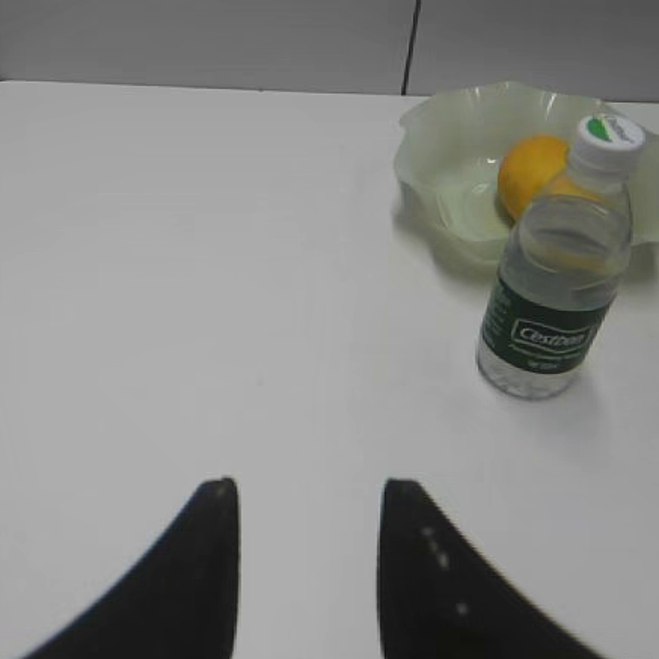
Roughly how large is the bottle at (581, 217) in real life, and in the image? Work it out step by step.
Actual size: about 17.1 cm
Opposite edges: (511, 394), (622, 116)
Size in the image = sqrt((622 - 511)^2 + (394 - 116)^2) = 299 px
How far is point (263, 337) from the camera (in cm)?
48.1
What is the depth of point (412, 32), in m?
0.669
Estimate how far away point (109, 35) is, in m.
0.672
